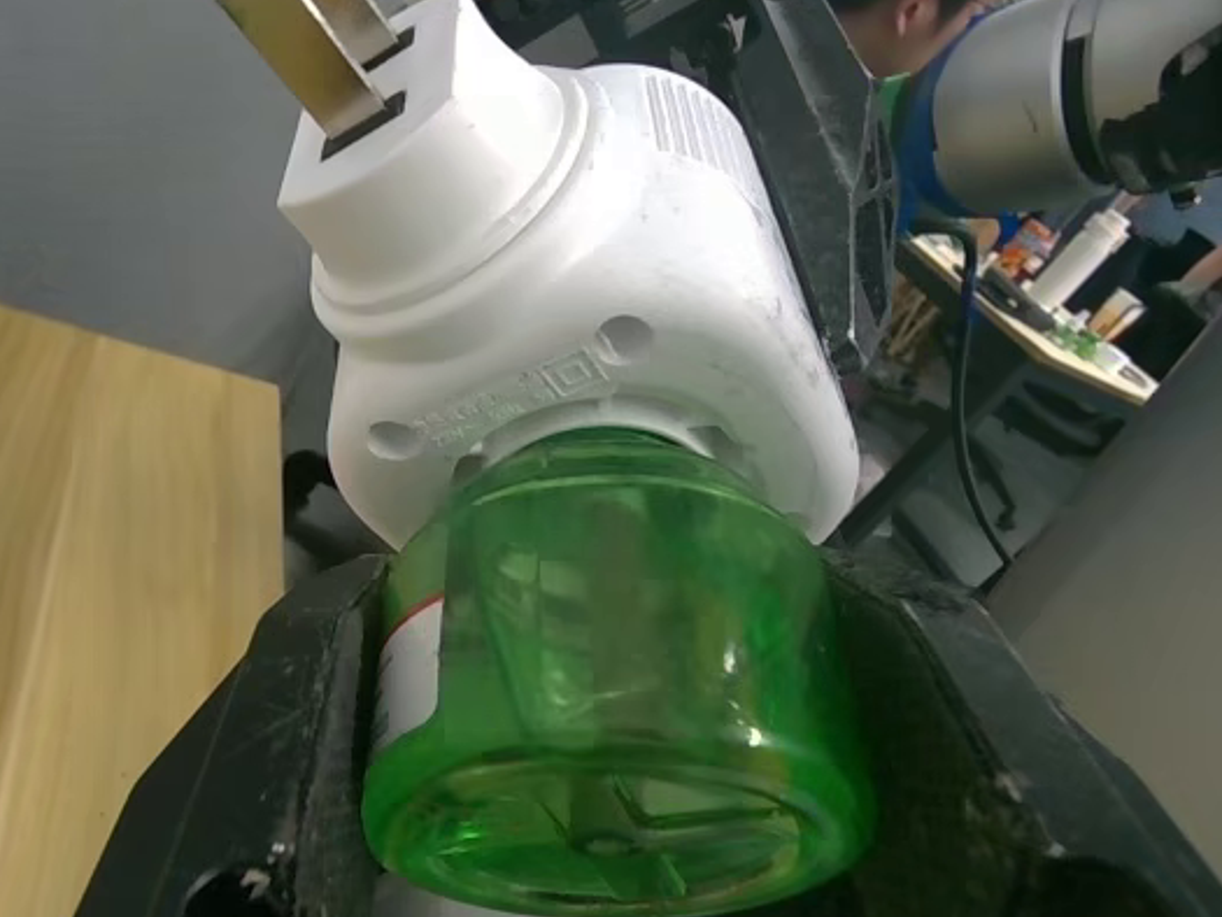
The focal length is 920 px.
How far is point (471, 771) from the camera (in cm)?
6.8
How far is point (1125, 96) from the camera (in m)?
0.256
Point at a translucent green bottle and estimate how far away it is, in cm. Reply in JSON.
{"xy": [601, 690], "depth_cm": 6.7}
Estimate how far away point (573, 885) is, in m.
0.084
